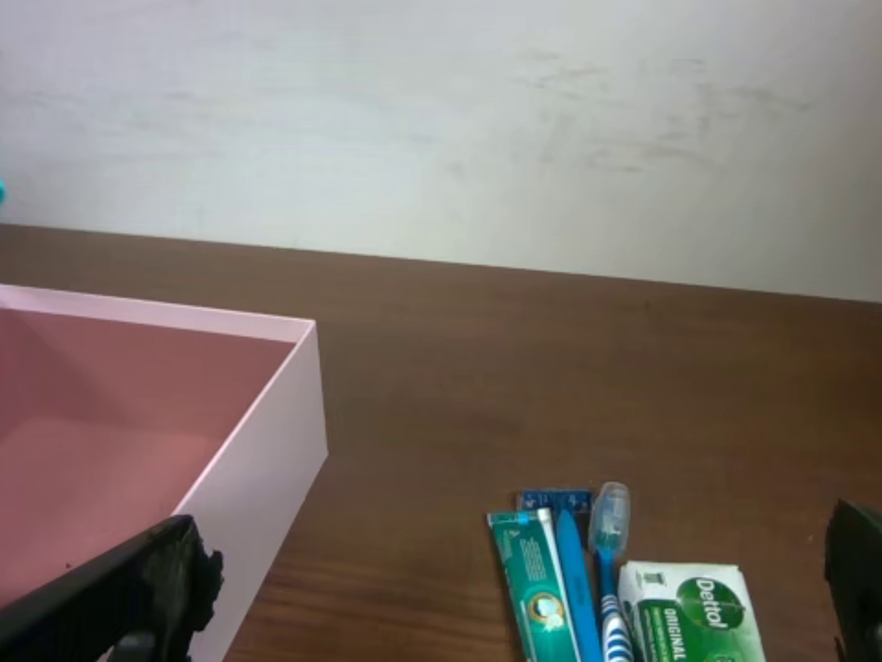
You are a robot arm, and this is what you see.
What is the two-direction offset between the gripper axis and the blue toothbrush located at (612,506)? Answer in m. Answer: To center the blue toothbrush located at (612,506) on the tool axis, the gripper moves 0.062 m to the right and 0.139 m down.
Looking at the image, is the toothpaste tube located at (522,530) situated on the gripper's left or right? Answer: It's right for the toothpaste tube located at (522,530).
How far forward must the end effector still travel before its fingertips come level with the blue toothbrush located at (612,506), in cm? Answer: 17.0 cm ahead.
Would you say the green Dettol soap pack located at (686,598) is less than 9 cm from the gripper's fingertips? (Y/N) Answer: N
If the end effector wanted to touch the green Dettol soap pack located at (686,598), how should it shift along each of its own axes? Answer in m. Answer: Shift 0.082 m to the right, 0.137 m down and 0.110 m forward.
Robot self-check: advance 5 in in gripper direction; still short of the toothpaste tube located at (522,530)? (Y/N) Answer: Y
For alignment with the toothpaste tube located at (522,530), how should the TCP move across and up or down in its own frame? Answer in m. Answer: Aligning the claw with the toothpaste tube located at (522,530) in the gripper's own frame takes 0.015 m to the right and 0.150 m down.
